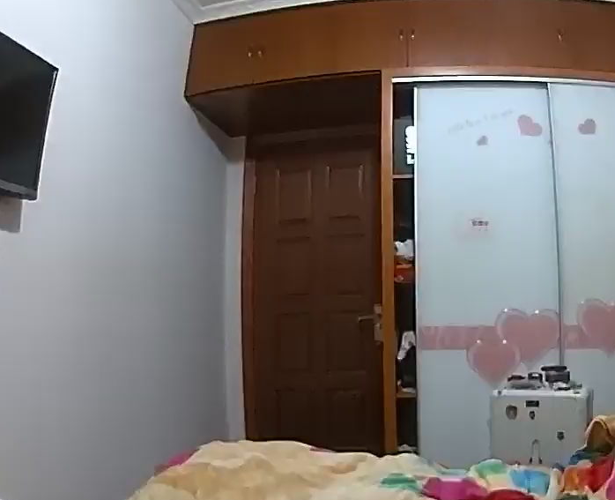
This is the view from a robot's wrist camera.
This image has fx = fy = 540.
Need to know the nearer one: pixel (586, 312) or pixel (230, 177). Tell me briefly.
Going with pixel (586, 312).
Need to know the nearer one: pixel (419, 84) or pixel (322, 282). Tell me briefly.
Going with pixel (419, 84).
Need to know the nearer one: pixel (429, 369) or pixel (186, 221). Tell me briefly.
Going with pixel (429, 369).
